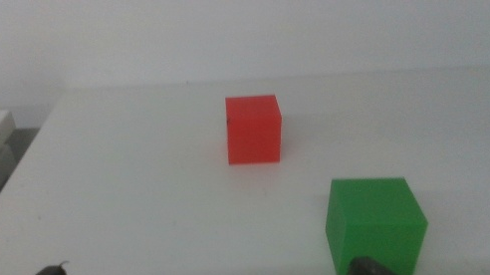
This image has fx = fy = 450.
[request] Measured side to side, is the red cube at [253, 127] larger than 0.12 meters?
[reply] no
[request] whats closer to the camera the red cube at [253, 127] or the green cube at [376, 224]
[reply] the green cube
